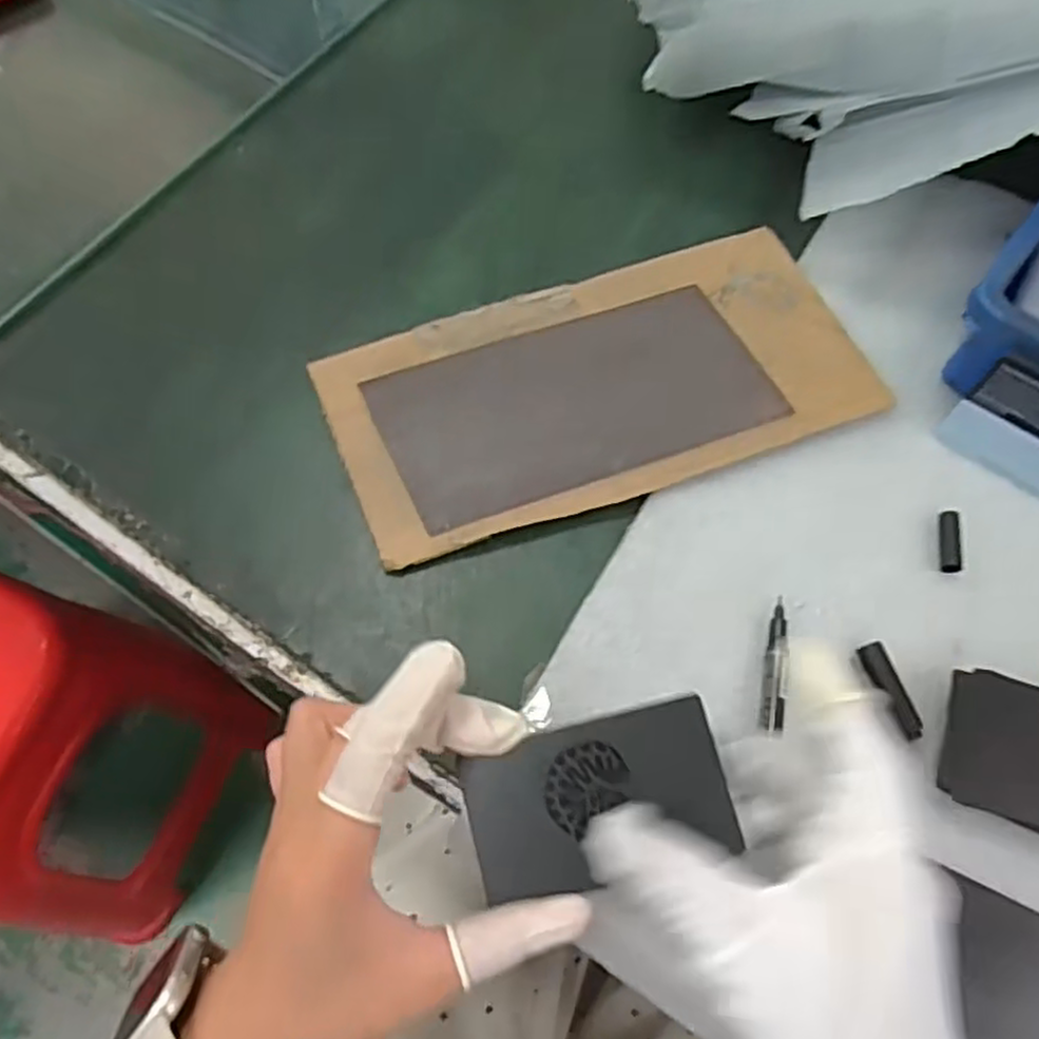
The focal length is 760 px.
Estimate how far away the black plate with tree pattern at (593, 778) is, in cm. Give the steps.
Edges: (471, 835), (725, 772)
Actual size: about 8.7 cm
Apparent size = sqrt((725 - 471)^2 + (835 - 772)^2) = 262 px
Depth = focal length * actual size / apparent size = 760 * 8.7 / 262 = 25.2 cm
